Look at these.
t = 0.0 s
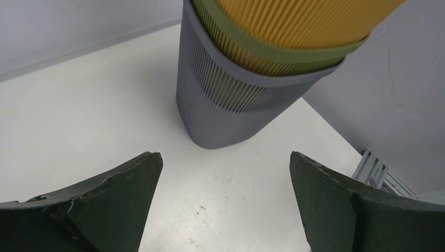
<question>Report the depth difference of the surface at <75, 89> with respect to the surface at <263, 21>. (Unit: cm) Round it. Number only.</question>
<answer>29</answer>
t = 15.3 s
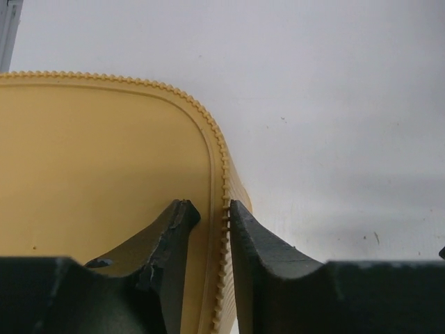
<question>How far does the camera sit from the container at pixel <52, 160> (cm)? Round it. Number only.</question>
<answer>16</answer>
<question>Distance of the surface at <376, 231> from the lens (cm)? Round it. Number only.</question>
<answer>43</answer>
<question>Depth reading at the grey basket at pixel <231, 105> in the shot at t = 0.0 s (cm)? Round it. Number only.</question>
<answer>37</answer>
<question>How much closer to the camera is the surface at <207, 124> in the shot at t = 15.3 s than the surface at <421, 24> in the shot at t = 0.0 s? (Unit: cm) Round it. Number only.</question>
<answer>35</answer>
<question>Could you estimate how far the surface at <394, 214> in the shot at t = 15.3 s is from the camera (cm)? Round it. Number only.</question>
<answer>44</answer>
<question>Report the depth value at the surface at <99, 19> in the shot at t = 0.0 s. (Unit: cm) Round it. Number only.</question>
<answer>55</answer>
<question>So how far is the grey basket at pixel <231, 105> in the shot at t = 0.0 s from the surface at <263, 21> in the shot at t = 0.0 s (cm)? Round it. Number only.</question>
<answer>16</answer>
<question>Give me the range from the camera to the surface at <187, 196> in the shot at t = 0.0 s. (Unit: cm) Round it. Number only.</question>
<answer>49</answer>
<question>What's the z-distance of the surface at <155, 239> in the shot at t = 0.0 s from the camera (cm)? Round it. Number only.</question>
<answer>43</answer>
